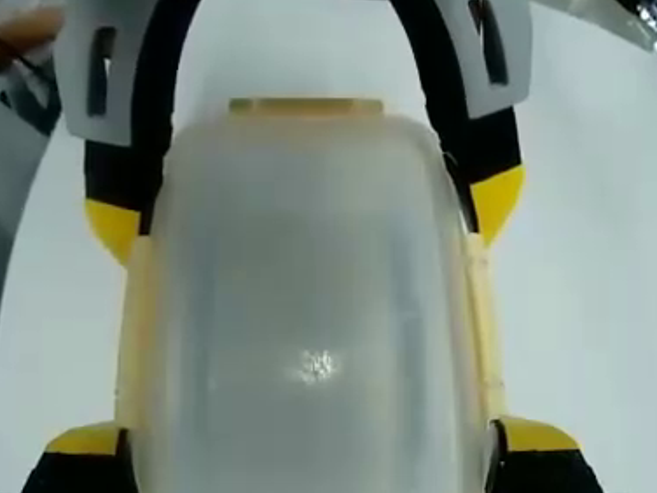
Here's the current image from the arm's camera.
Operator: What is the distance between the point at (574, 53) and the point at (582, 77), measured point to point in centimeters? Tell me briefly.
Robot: Close to 5 cm.
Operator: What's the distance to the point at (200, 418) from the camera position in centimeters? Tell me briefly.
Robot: Roughly 15 cm.
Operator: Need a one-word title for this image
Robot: Gripping
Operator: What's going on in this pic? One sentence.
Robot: A translucent plastic container with yellowish edges sits on a white surface between black and grey gripper fingers with yellow tips.
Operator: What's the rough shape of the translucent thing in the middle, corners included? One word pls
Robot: Rectangular
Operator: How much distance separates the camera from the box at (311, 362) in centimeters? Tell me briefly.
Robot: About 16 cm.
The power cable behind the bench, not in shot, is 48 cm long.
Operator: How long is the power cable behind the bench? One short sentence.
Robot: The power cable is 48 cm long.
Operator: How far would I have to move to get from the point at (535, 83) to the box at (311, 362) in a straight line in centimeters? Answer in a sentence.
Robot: I'd say 30 cm.
